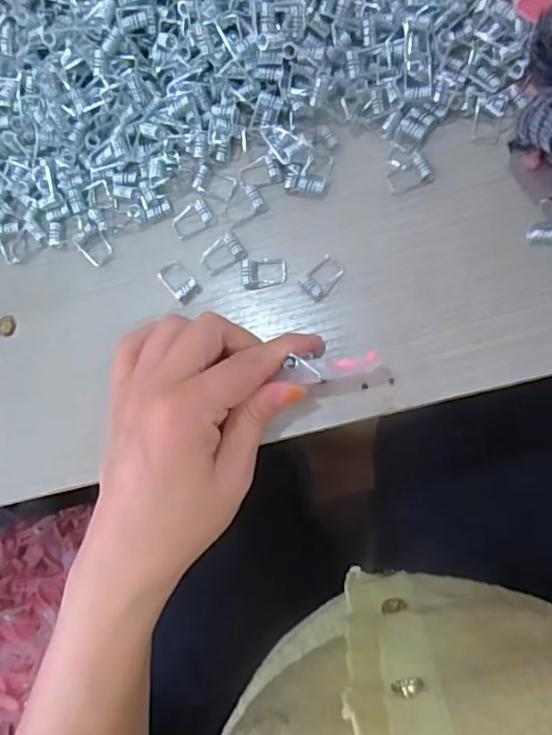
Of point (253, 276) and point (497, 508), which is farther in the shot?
point (497, 508)

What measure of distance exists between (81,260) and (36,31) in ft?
0.43

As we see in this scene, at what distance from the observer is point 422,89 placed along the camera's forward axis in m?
0.29

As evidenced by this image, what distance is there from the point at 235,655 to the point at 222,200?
0.38 metres

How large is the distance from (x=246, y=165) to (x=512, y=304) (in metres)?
0.16

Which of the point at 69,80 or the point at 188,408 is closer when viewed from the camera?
the point at 188,408

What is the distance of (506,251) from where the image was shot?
0.29 m

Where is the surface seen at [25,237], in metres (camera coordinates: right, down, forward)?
(-0.141, -0.073, 0.326)

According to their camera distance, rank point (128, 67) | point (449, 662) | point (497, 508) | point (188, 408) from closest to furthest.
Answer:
point (188, 408) → point (449, 662) → point (128, 67) → point (497, 508)

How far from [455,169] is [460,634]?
24.0cm

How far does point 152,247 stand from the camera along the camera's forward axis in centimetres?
31.8

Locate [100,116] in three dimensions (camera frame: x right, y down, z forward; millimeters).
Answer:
(-96, -138, 317)

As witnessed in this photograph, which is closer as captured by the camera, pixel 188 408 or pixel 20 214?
pixel 188 408

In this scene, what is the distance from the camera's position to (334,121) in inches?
12.23

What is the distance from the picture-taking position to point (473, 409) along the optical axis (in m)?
0.53

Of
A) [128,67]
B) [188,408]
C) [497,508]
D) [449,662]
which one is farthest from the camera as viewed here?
[497,508]

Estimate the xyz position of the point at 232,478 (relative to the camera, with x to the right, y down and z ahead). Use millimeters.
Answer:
(-19, 50, 261)

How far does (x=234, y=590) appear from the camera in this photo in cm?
51.3

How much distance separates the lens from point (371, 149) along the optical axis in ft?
1.00

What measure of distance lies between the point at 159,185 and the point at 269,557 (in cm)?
34.9

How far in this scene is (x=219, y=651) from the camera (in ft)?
1.62

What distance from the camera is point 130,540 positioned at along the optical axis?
0.823 feet

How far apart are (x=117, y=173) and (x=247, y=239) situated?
3.26 inches
